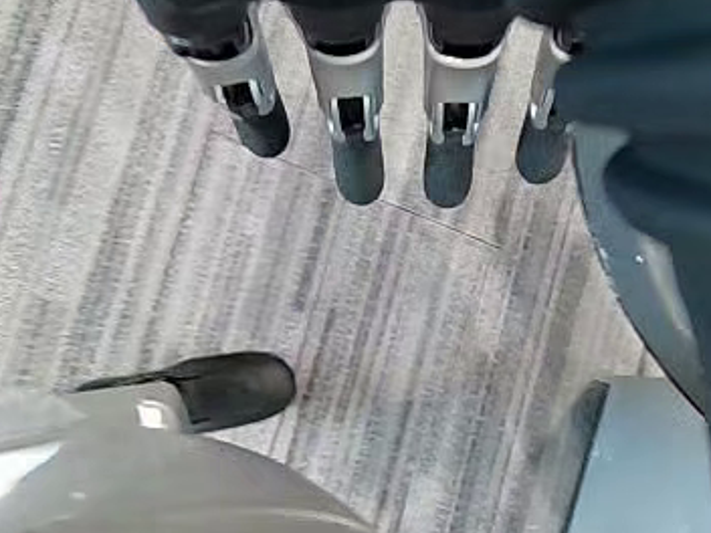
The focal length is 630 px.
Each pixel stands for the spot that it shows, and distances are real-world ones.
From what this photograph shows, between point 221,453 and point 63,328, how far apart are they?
389 millimetres

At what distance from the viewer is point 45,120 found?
1.720ft

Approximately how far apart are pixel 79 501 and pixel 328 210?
1.361 feet

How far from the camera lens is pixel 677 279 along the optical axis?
6.4cm

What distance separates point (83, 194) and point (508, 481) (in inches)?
16.94

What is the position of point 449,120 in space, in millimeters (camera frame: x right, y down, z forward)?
(23, -36, 155)

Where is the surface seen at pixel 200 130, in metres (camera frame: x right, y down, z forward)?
(-0.122, -0.107, 0.534)

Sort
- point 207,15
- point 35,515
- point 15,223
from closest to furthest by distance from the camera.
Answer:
point 207,15, point 35,515, point 15,223

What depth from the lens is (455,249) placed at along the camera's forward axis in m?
0.557

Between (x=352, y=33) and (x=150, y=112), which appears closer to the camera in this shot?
(x=352, y=33)

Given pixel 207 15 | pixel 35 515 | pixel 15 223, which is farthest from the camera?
pixel 15 223

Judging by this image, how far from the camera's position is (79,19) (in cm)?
52.6

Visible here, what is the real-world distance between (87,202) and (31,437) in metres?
0.280

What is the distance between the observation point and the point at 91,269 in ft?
1.709

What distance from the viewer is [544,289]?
22.17 inches

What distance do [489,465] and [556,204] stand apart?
9.81 inches

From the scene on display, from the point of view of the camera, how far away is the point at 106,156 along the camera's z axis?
527 millimetres

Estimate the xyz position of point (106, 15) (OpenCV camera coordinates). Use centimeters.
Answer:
(-18.8, -19.0, 52.9)

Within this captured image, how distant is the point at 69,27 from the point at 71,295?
20.5 centimetres

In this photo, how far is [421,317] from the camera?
547 millimetres

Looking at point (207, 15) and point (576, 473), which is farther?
point (576, 473)

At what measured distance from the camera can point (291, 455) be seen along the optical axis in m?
0.523

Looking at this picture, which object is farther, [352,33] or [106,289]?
[106,289]
